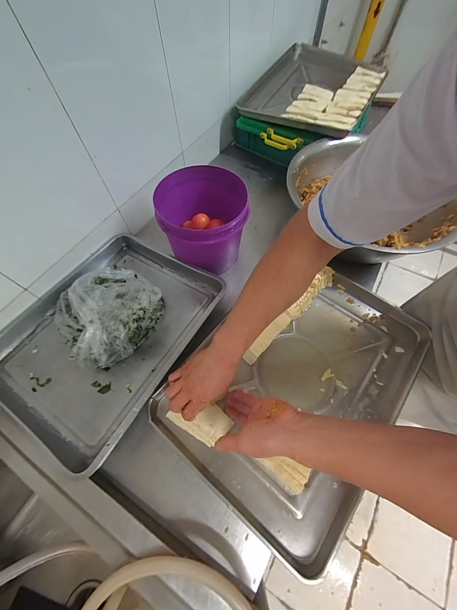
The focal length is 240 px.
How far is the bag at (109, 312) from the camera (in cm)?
54.8
